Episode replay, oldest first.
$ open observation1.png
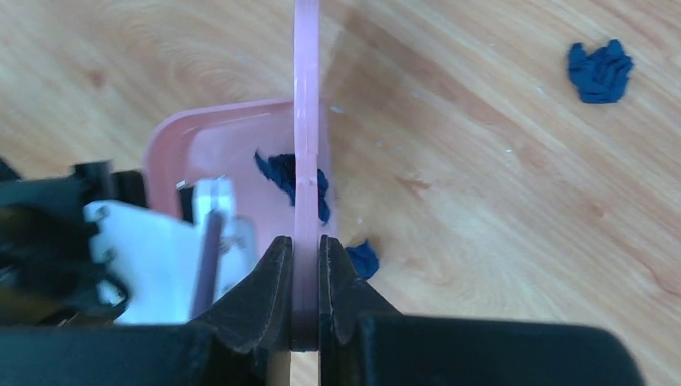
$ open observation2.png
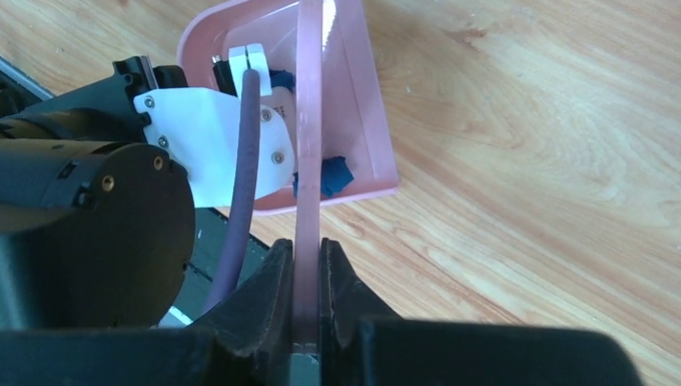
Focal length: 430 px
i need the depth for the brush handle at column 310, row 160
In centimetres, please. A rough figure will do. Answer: About 13 centimetres from the camera.
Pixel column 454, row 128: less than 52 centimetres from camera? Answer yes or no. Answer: yes
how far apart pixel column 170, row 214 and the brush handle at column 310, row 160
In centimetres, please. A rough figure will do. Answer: Approximately 5 centimetres.
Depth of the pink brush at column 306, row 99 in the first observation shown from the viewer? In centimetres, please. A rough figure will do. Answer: It's about 14 centimetres away.
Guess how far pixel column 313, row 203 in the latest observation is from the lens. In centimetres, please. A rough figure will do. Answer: Looks like 13 centimetres.
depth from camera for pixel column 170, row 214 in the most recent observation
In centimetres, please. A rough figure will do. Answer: Looks like 13 centimetres.
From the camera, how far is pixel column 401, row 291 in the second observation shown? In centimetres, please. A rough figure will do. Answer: 32 centimetres from the camera.
